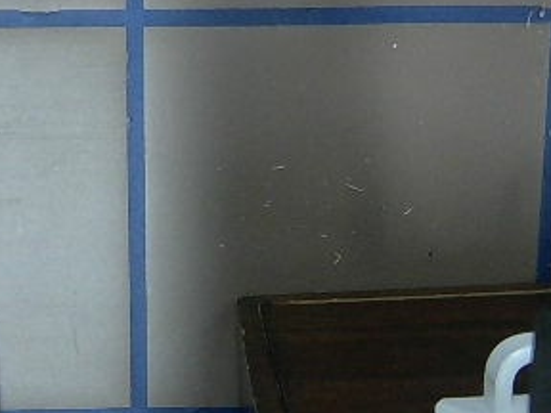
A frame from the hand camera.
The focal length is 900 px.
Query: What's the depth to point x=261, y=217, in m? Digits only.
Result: 0.520
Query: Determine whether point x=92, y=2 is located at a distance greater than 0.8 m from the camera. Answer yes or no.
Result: no
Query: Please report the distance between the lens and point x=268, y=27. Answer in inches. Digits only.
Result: 19.4
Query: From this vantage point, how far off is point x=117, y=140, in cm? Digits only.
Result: 49.9
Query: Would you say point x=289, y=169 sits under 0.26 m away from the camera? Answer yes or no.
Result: no
